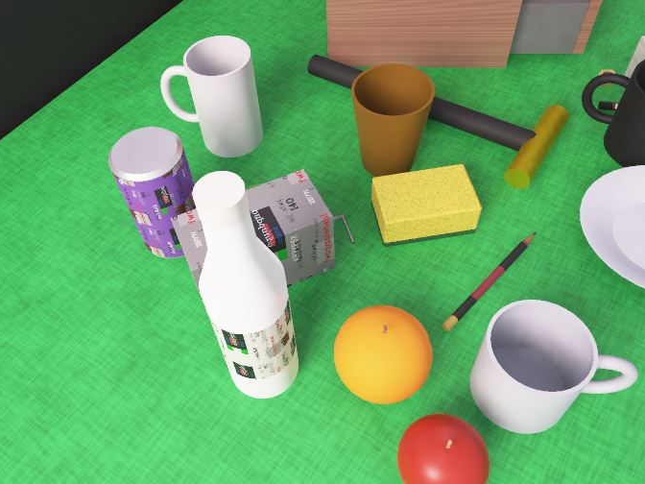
hey which is further back, the hammer at (476, 124) or the pen at (487, 284)
A: the hammer
B: the pen
A
Distance between the hammer at (476, 124) and pixel (67, 148) please
A: 178 millimetres
B: 289 millimetres
C: 470 millimetres
C
is pixel (164, 123) nearer to camera compared to pixel (459, 396)
A: Yes
B: No
B
In terms of distance to the camera, which is greater: pixel (291, 7) or pixel (485, 29)?
A: pixel (485, 29)
B: pixel (291, 7)
B
how far away is pixel (255, 53) from the camera in this shot
A: 1293 millimetres
B: 3466 millimetres
C: 2117 millimetres
D: 790 millimetres
D
Depth order question: does pixel (67, 148) come after pixel (276, 330) going away from the camera?
A: Yes
B: No
A
Based on this photo, what's the distance between pixel (255, 53) and the pen at (487, 284)?
A: 440 millimetres
B: 281 millimetres
A
